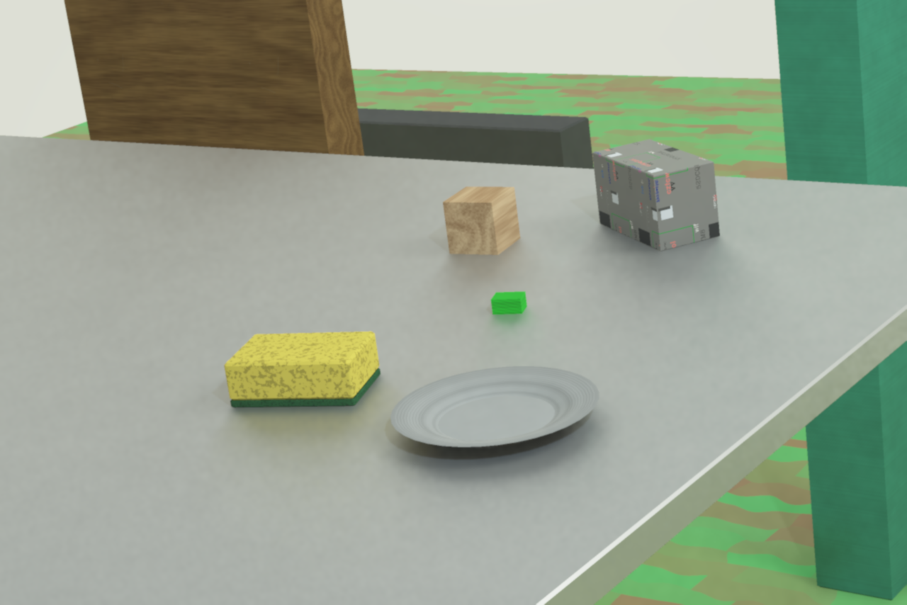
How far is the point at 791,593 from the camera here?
3119 millimetres

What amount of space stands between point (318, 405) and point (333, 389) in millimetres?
20

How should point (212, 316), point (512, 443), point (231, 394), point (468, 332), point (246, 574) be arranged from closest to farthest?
1. point (246, 574)
2. point (512, 443)
3. point (231, 394)
4. point (468, 332)
5. point (212, 316)

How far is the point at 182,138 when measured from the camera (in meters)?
2.989

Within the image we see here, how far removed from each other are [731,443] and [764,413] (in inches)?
2.24

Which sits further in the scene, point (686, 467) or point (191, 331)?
point (191, 331)

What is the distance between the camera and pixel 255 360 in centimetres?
153.5

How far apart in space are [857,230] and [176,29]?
1426mm

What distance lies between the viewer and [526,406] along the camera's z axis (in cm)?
146.2

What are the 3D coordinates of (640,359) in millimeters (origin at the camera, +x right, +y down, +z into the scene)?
(149, 45, 1538)

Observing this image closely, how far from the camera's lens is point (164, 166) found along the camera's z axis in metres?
2.371

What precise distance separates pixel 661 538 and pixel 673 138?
187.95 inches

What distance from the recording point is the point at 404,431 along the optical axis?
1.417 metres

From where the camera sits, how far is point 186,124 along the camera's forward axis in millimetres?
2974

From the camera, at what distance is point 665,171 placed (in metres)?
1.782

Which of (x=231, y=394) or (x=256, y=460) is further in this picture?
(x=231, y=394)

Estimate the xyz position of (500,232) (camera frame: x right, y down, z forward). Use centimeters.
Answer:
(4.5, -6.7, 185.4)
